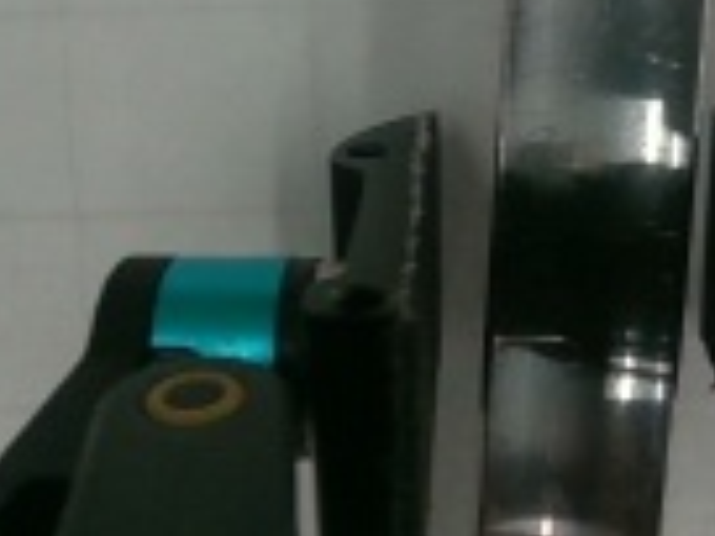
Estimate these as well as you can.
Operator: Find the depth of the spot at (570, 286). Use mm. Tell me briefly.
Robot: Estimated at 89 mm.
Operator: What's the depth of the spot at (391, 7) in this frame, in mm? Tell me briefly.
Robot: Somewhere near 104 mm.
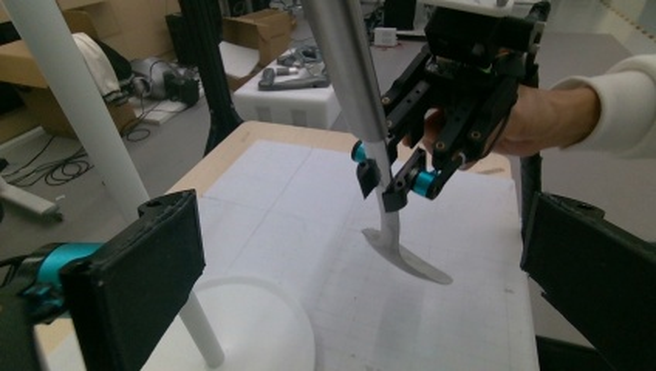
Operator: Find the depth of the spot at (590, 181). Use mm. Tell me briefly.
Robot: Estimated at 1535 mm.
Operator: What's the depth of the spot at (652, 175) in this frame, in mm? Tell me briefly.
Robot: Somewhere near 1552 mm.
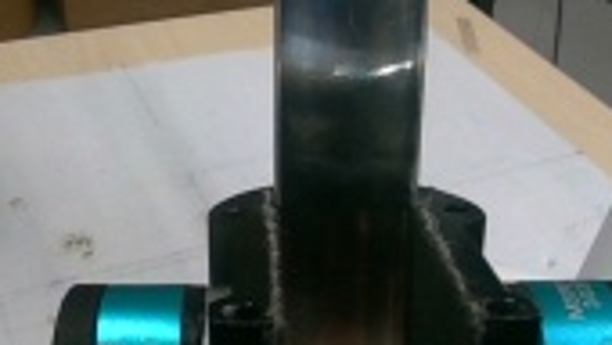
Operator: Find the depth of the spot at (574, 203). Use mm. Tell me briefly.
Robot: Estimated at 497 mm.
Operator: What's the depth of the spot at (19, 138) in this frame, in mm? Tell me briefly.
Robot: Somewhere near 491 mm.
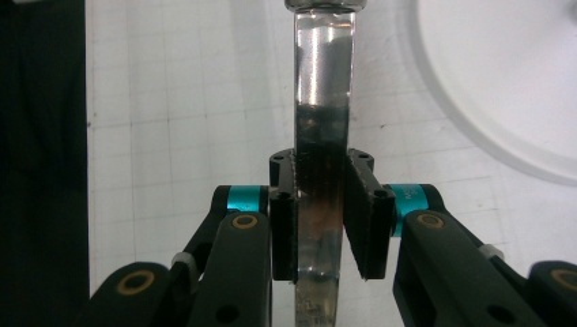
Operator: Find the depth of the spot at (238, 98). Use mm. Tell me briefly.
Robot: Estimated at 184 mm.
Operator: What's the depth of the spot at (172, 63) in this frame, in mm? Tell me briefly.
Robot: Somewhere near 187 mm.
